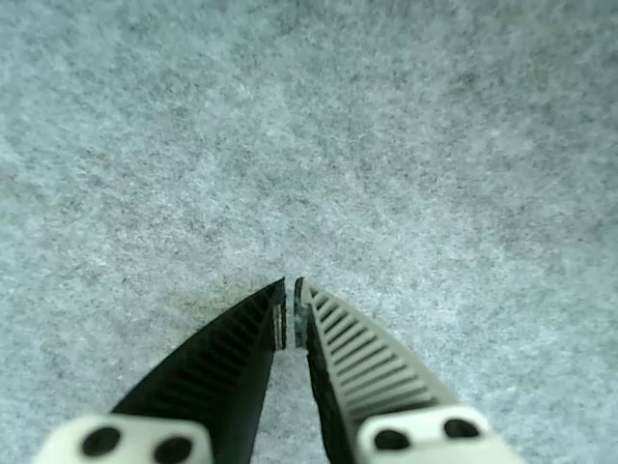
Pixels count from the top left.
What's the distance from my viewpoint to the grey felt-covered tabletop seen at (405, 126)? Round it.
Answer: About 12cm
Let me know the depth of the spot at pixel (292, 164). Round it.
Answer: About 12cm
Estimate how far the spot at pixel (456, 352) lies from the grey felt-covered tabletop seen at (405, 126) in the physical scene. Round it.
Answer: About 8cm
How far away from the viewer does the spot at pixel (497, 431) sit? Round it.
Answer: About 17cm
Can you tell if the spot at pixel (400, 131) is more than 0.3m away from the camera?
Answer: No
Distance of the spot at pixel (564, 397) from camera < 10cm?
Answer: No
